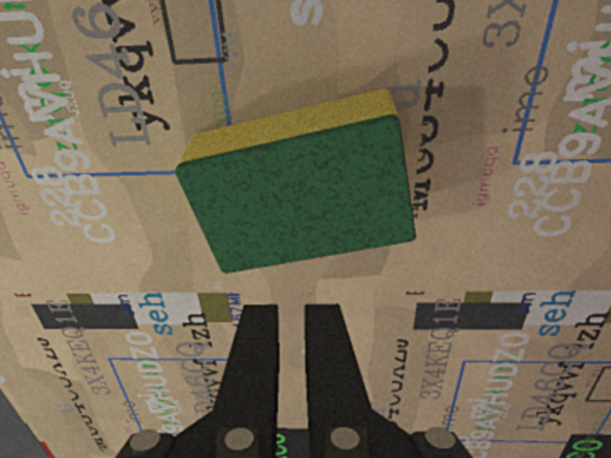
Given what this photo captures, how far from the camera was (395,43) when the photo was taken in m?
0.218

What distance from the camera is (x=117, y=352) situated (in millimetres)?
358

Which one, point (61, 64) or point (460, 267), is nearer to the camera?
point (61, 64)

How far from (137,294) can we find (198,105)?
0.150 meters

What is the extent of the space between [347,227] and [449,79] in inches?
3.43

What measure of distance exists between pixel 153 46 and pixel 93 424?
0.357 m

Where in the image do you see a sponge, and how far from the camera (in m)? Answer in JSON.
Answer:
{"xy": [301, 184], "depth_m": 0.219}

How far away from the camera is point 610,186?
0.260 meters

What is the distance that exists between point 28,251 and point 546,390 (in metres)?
0.394

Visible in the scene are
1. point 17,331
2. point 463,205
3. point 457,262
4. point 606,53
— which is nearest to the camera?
point 606,53

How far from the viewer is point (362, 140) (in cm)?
20.5

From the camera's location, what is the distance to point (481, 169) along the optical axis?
0.839 ft

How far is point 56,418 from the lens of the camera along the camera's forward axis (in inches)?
16.42

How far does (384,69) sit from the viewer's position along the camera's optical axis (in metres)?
0.225

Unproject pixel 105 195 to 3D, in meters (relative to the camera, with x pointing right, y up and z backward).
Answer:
(-0.119, 0.020, -0.271)

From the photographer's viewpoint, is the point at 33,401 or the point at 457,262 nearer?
the point at 457,262

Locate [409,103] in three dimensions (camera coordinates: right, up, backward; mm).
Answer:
(52, 63, -234)

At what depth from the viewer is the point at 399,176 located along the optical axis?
0.705 ft
